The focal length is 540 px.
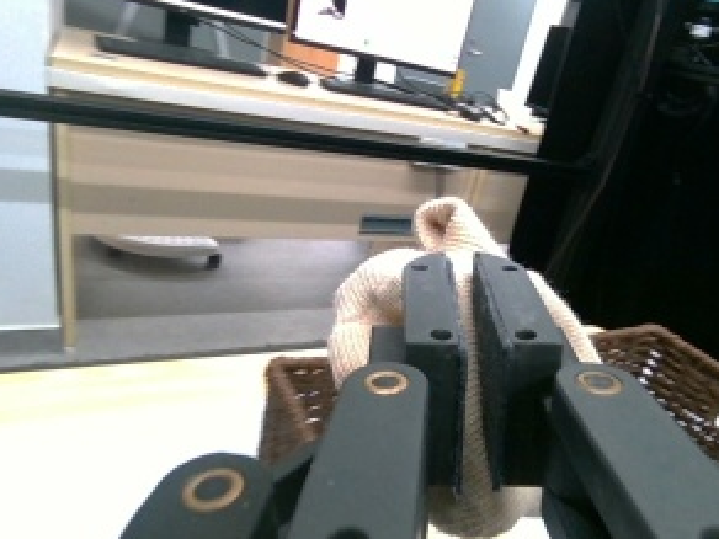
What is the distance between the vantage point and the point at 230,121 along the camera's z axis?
1.105m

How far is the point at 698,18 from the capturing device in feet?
4.233

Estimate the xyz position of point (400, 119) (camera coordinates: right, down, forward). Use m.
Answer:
(0.118, -0.428, 1.519)

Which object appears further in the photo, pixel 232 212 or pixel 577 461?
pixel 232 212

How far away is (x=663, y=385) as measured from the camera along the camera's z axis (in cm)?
47.8

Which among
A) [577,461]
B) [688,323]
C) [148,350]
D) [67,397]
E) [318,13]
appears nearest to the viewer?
[577,461]

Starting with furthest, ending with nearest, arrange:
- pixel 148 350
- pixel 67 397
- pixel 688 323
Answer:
1. pixel 148 350
2. pixel 688 323
3. pixel 67 397

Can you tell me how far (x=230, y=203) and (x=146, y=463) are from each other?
3.879 feet

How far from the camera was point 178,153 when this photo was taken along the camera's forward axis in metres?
1.410

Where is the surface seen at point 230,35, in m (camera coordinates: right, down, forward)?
(-0.442, -0.808, 1.880)

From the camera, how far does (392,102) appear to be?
1671mm

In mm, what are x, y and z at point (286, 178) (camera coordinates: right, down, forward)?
(-203, -260, 1547)

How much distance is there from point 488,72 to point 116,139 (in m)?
2.552

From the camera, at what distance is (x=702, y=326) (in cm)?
131.7

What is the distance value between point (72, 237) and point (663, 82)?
1.599m

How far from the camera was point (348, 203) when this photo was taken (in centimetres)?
165.8

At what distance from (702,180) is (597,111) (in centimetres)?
34.2

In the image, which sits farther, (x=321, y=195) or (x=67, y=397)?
(x=321, y=195)

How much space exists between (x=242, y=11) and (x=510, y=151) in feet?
3.024

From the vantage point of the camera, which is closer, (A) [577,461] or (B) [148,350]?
(A) [577,461]

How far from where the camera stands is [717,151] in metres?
1.282

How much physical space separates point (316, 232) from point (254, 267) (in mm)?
562

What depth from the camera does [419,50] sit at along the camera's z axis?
1877 mm
